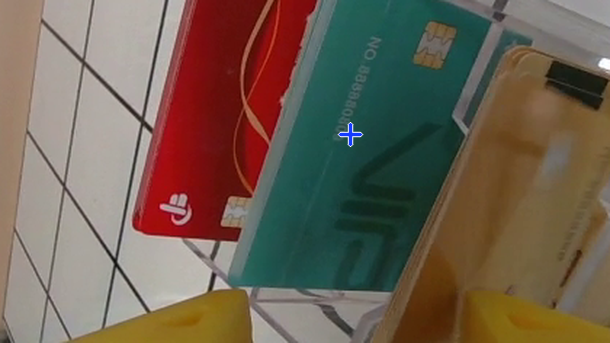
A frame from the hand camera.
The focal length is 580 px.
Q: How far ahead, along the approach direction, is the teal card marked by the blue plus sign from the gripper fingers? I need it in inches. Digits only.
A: 2.0
